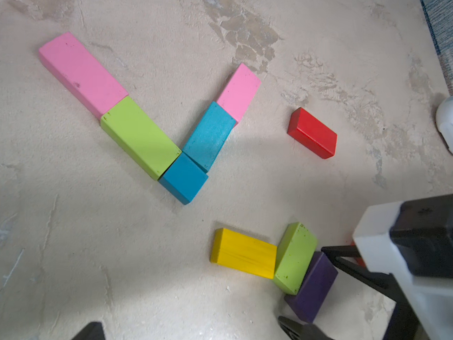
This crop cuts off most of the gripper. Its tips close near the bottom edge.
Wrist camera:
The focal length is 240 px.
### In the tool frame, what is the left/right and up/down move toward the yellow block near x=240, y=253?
3.0cm right, 4.0cm down

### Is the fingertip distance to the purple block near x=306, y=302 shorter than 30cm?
yes

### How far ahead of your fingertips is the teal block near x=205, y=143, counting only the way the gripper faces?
14.7cm

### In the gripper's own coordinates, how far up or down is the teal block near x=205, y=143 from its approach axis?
3.7cm up

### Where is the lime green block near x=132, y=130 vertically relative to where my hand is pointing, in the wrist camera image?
5.2cm up

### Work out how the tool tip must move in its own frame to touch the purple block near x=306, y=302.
9.4cm right, 9.0cm down, 9.5cm forward

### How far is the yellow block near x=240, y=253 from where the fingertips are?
11.2cm

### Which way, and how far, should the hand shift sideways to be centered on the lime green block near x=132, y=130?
5.6cm left

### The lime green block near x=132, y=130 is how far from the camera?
18.3cm

